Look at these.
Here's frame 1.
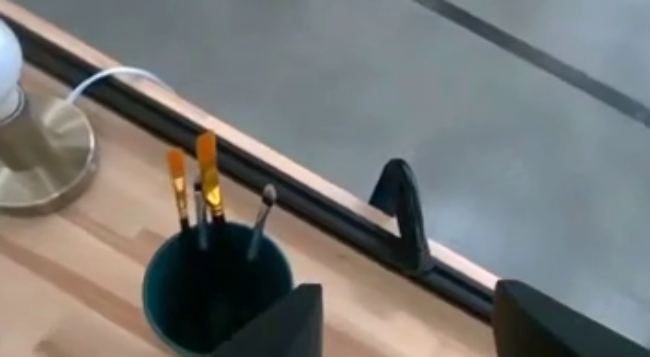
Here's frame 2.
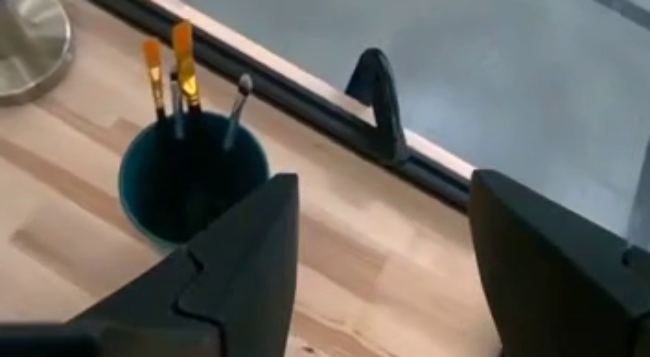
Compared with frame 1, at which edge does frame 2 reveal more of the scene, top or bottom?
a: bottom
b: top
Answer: a: bottom
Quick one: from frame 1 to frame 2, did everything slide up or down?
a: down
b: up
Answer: b: up
